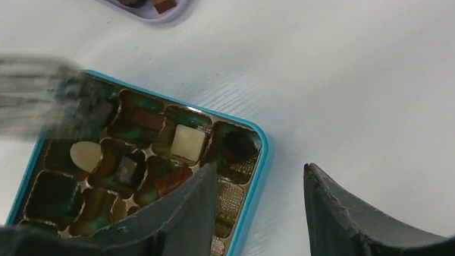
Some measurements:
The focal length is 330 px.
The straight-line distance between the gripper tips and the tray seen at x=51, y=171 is 22 centimetres.
